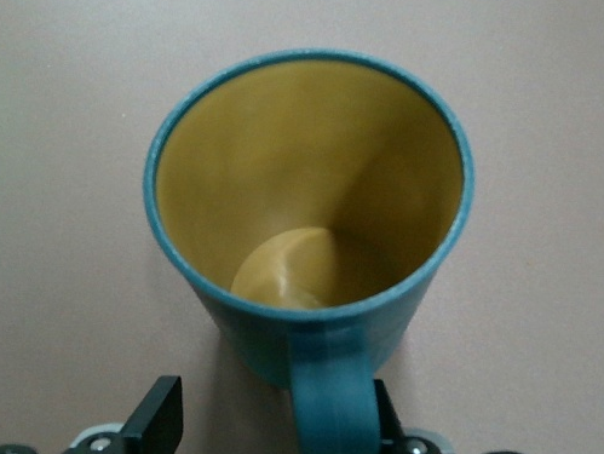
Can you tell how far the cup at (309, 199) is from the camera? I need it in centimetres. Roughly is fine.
It's roughly 20 centimetres from the lens.
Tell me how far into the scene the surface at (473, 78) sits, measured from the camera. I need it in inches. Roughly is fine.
Estimated at 11 inches.
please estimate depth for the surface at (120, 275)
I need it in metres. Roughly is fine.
Its depth is about 0.21 metres.
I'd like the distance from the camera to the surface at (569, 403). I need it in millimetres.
174 millimetres, roughly.
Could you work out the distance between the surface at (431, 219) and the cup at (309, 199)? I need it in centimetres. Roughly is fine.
They're about 7 centimetres apart.
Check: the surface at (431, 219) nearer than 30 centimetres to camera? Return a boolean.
True
